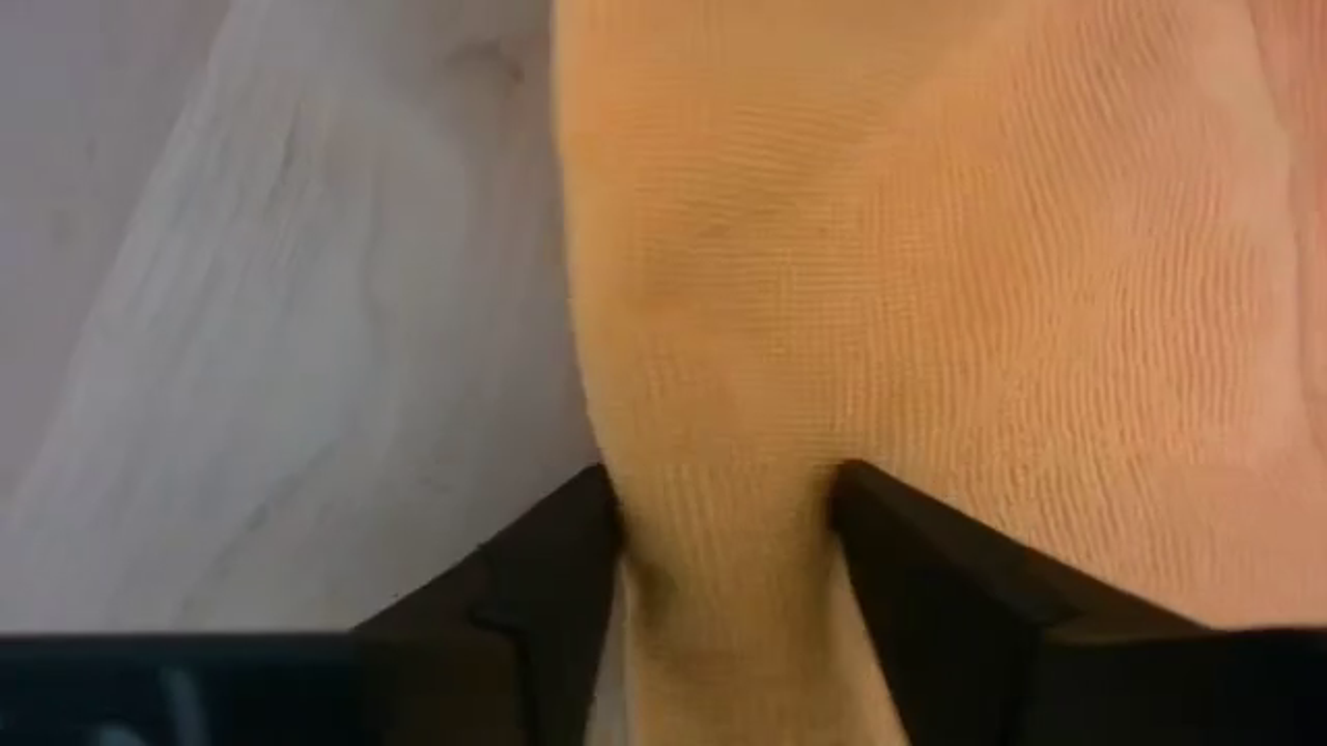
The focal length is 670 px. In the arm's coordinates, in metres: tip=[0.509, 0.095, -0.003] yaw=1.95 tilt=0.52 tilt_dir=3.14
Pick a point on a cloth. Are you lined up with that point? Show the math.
Cloth: at (726, 519)
Spot straight below the gripper: (731, 495)
Error right in the picture: about -0.005 m
Error up in the picture: about -0.002 m
Picture right, in the arm's axes = (cos(yaw), sin(yaw)) = (cos(1.95), sin(1.95)) = (-0.370, 0.929)
Picture up, in the arm's axes = (-sin(yaw), cos(yaw)) = (-0.929, -0.370)
Move = error right * picture right + error up * picture up = -0.005 * (-0.370, 0.929) + (-0.002) * (-0.929, -0.370) = (0.004, -0.004) m
Goal = tip + move = (0.509, 0.095) + (0.004, -0.004) = (0.513, 0.091) m
Distance to move = sqrt(0.004^2 + (-0.004)^2) = 0.006 m
Lined up (within 0.02 m)? 0.006 < 0.02, so yes
